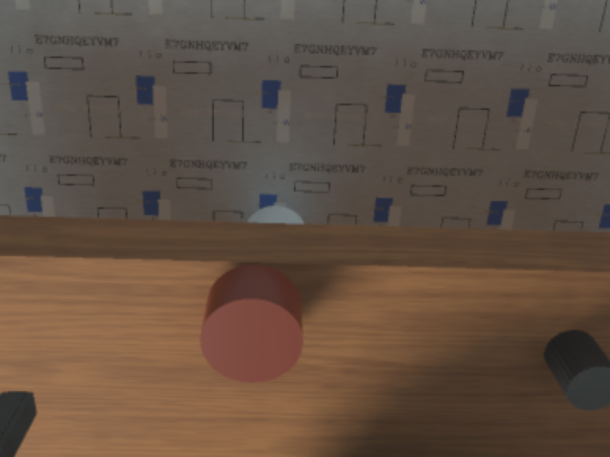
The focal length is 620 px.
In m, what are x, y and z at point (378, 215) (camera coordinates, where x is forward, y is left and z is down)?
(0.903, -0.106, -0.020)

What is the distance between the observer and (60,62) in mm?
779

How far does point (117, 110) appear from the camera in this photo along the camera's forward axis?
0.813m

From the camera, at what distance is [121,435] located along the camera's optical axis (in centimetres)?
26.6

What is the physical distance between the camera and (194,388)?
256 mm

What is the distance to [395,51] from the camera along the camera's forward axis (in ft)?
2.592

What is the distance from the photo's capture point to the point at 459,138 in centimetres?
85.2

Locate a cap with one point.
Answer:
[582, 369]

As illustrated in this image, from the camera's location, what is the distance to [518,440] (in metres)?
0.275

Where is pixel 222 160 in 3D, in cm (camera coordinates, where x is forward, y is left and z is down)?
(85.3, 11.6, -9.5)

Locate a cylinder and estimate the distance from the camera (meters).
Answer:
[252, 324], 0.215 meters

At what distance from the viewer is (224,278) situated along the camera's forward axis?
8.95 inches
